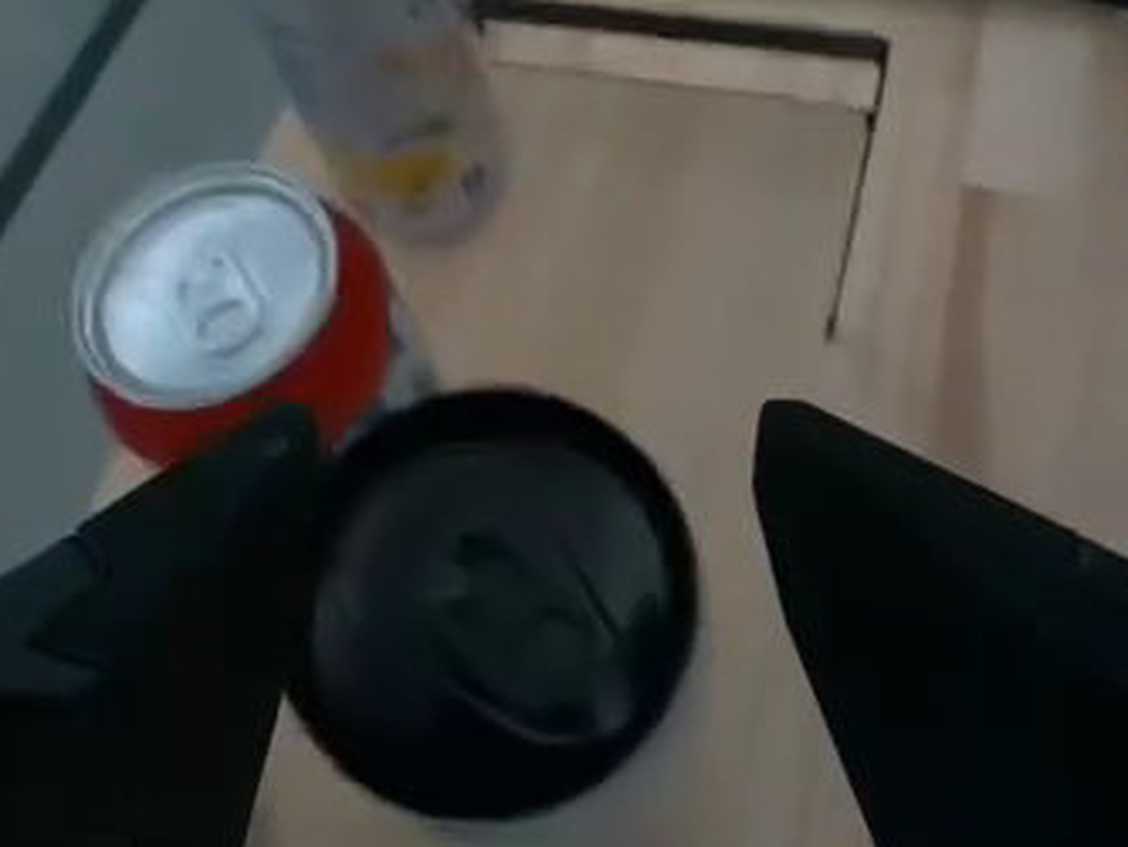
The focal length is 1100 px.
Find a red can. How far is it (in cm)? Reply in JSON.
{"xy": [242, 316], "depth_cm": 20.7}
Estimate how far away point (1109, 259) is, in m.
0.456
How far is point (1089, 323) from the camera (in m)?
0.443
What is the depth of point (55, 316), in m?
1.629
